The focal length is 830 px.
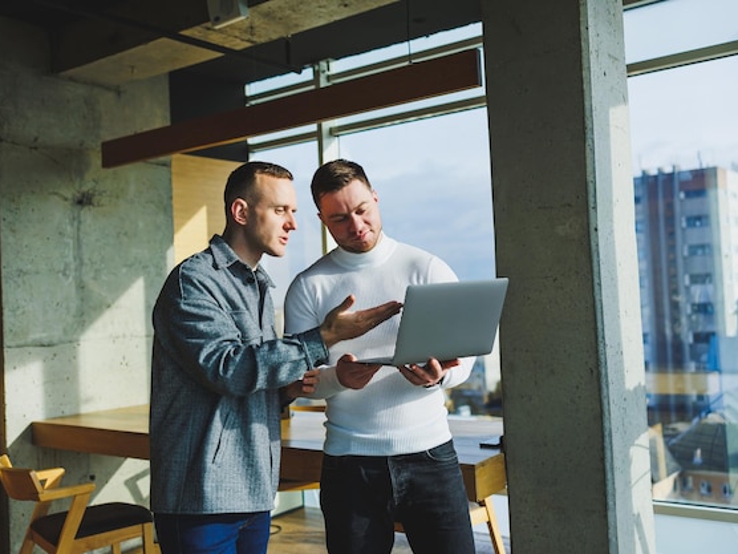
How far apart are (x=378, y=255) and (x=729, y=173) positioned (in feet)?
10.0

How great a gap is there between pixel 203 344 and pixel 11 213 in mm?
3344

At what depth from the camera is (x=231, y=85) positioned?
21.0 ft

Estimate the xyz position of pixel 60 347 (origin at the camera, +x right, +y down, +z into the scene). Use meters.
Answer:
(-1.87, 0.43, 5.00)

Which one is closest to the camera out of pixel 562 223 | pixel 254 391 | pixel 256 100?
pixel 254 391

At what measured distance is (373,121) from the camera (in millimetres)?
5857

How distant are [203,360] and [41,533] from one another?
2248 millimetres

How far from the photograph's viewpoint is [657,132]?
4802 millimetres

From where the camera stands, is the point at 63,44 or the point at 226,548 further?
the point at 63,44

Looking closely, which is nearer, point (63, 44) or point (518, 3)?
point (518, 3)

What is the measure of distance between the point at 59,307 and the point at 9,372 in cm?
49

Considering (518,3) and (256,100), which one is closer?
(518,3)

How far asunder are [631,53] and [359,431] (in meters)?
3.41

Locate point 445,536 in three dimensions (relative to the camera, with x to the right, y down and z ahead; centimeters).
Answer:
(20, 68, 219)

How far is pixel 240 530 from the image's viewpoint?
81.1 inches

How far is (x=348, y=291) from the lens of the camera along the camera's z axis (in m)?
2.32

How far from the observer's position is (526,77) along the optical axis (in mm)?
2858

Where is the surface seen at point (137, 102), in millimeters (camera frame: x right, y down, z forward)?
(-1549, -1163, 5538)

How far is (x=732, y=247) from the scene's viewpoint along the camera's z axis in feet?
15.1

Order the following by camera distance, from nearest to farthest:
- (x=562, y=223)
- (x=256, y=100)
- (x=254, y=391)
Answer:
(x=254, y=391), (x=562, y=223), (x=256, y=100)

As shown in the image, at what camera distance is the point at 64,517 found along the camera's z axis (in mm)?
3759

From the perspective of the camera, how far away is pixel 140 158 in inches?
184

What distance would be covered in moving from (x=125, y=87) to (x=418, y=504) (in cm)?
413
